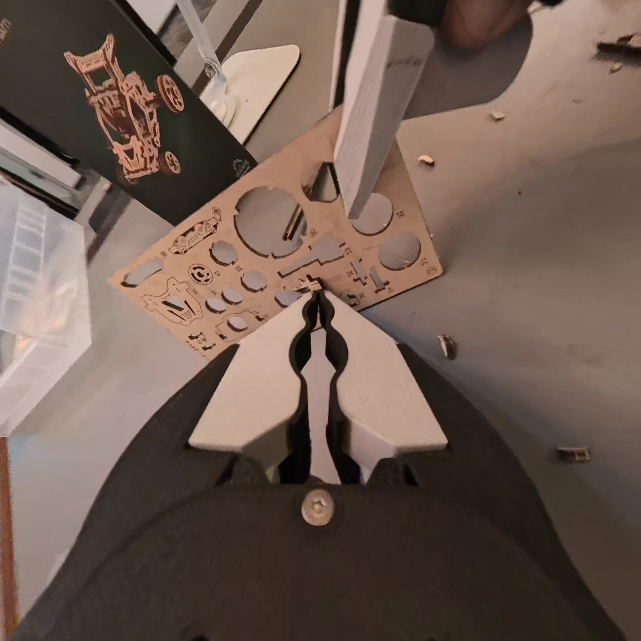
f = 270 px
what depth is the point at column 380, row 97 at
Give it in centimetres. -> 8.1 centimeters
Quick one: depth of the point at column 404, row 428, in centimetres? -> 6.7 centimeters
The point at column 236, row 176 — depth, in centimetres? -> 24.3 centimeters
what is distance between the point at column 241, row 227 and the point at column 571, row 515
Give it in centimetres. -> 26.9 centimeters
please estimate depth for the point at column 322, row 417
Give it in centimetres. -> 15.3 centimeters
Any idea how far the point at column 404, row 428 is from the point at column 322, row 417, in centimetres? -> 9.3 centimeters
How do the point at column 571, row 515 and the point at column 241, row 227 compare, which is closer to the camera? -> The point at column 571, row 515
